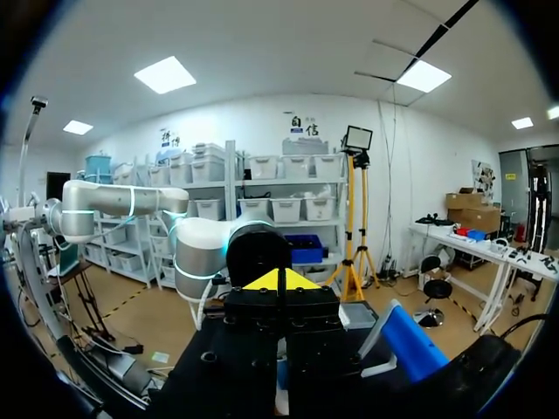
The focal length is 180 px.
camera range to pixel x=365, y=95: 7.0 ft
depth reading for pixel x=204, y=216: 6.2 ft
pixel x=178, y=150 range from camera: 7.6 ft
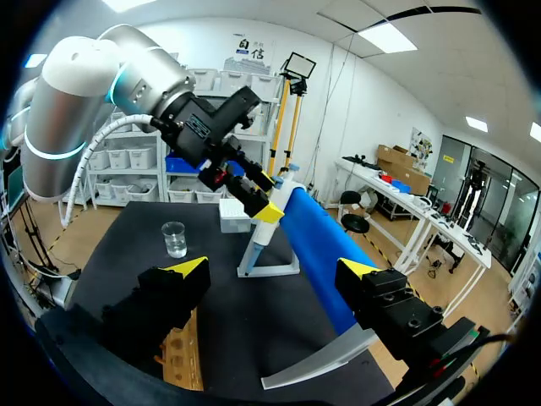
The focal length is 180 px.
camera range to pixel x=315, y=158: 8.5 ft
depth reading for pixel x=181, y=153: 0.6 ft
pixel x=332, y=189 range from camera: 9.1 ft
